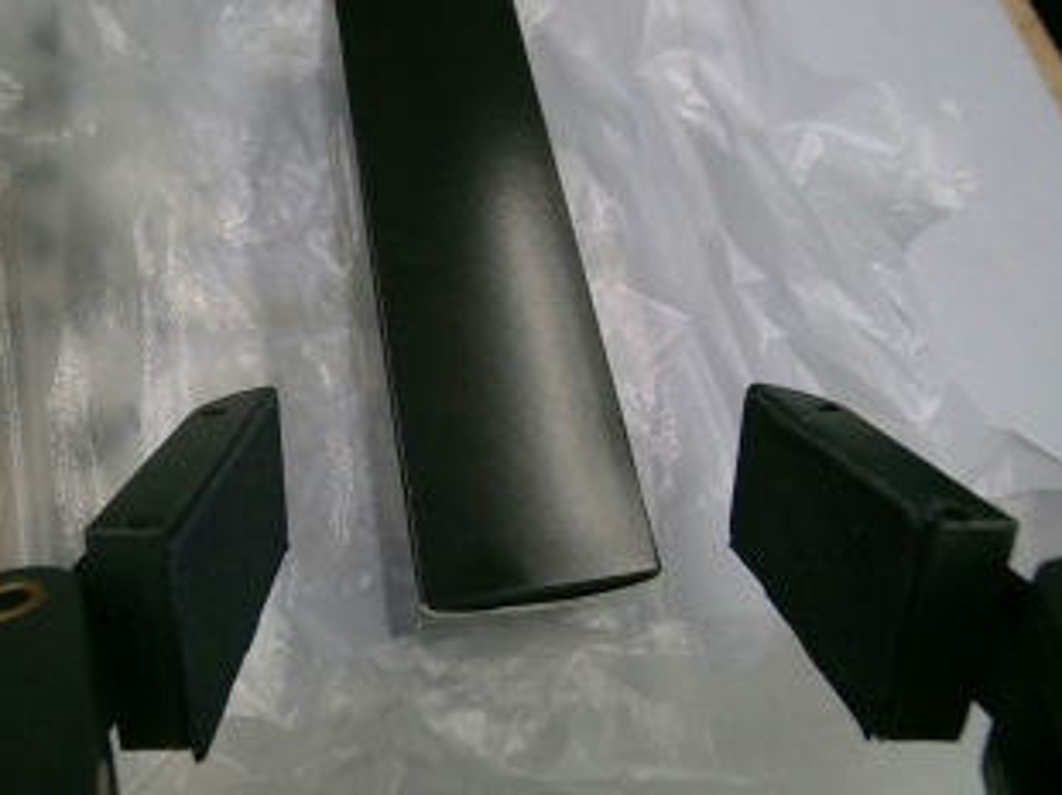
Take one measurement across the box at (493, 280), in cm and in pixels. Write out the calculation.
Real size ≈ 4.5 cm
Opposite edges: (379, 297), (579, 268)
Size in the image = √((579 − 379)² + (297 − 268)²) = 202 px
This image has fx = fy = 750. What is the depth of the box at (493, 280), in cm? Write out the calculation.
Depth = focal length × real size ÷ size in the image = 750 × 4.5 ÷ 202 = 16.7 cm
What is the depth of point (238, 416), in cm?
9.0
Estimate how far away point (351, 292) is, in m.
0.213
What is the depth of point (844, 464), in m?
0.077
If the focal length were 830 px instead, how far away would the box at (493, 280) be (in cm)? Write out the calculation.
Depth = focal length × real size ÷ size in the image = 830 × 4.5 ÷ 202 = 18.5 cm
